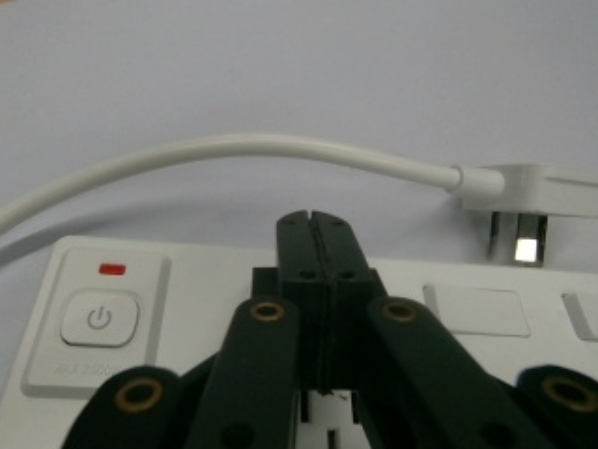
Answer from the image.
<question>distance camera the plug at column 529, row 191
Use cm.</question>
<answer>13.7</answer>
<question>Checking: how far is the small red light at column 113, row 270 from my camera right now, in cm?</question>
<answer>10.4</answer>
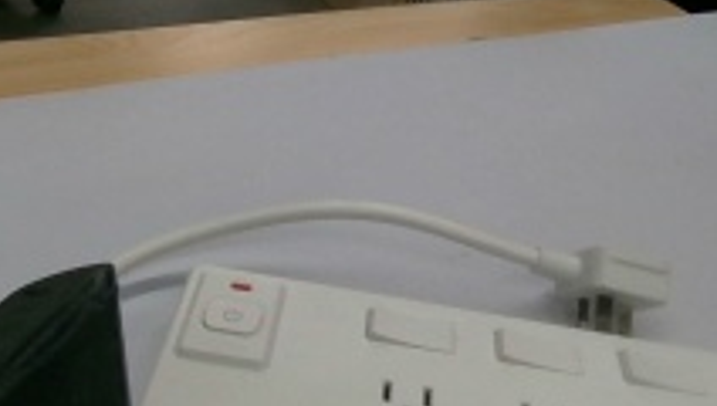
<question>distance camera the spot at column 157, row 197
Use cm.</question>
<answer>31.4</answer>
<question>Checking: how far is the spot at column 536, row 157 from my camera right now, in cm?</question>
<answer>39.0</answer>
